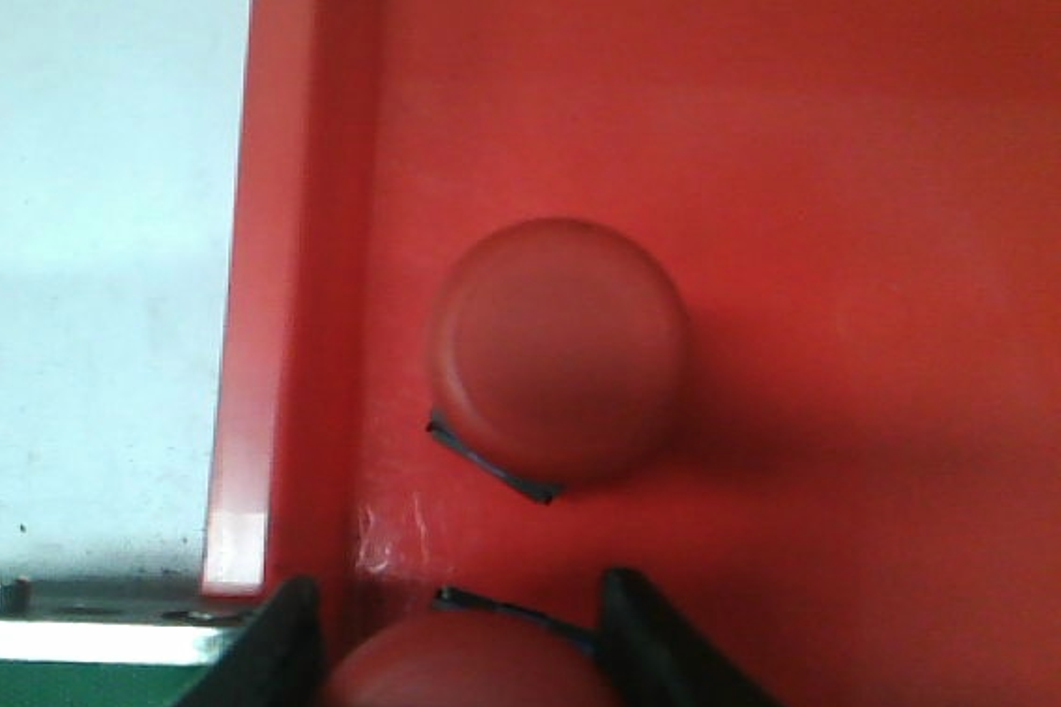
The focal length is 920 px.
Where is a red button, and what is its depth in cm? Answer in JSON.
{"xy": [560, 322], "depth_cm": 13.0}
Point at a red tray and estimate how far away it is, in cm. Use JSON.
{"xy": [829, 144], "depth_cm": 21.2}
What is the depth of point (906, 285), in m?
0.207
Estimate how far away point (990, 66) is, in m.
0.213
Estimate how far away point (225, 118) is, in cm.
21.8
